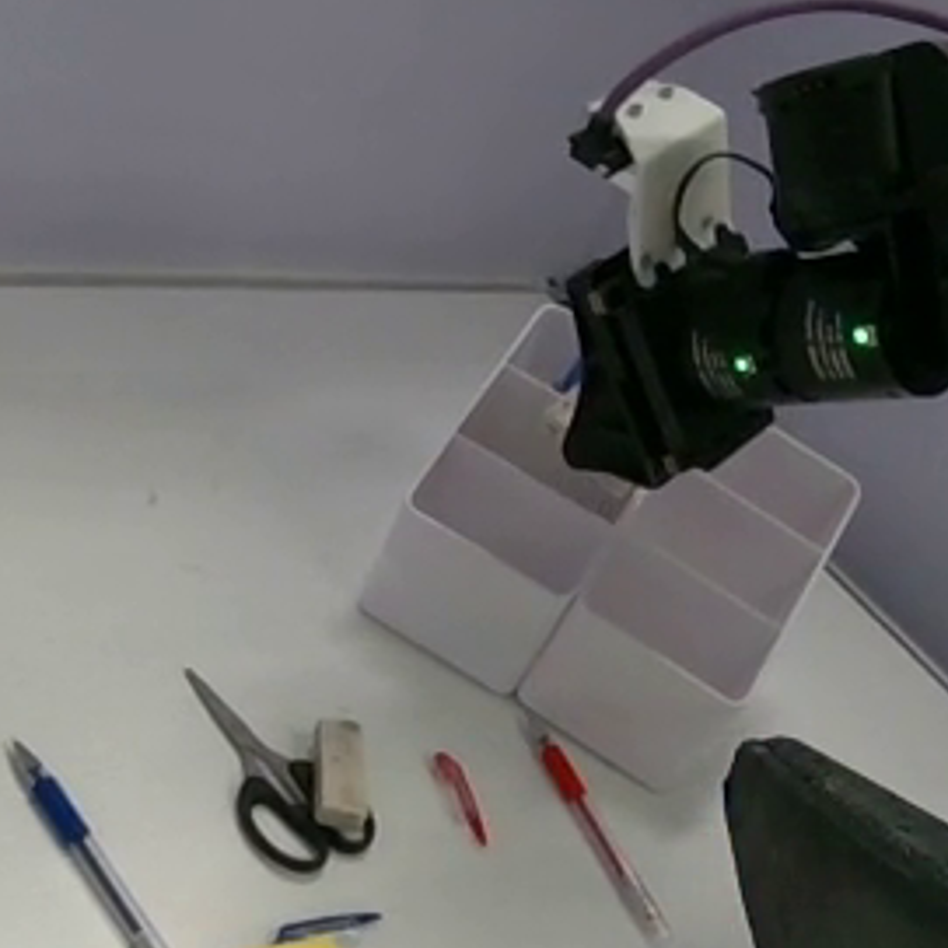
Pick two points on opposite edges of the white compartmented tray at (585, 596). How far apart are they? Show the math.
Real size ≈ 18.5 cm
Edges: (439, 455), (772, 642)
Apparent size = √((772 − 439)² + (642 − 455)²) = 382 px
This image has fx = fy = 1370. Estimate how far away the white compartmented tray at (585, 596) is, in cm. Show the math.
Distance from the camera = focal length × real size / apparent size = 1370 × 18.5 / 382 = 66.3 cm
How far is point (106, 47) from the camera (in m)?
0.76
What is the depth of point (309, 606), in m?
0.68
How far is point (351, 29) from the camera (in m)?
0.84
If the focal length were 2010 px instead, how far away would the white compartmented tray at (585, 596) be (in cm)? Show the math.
Distance from the camera = focal length × real size / apparent size = 2010 × 18.5 / 382 = 97.3 cm
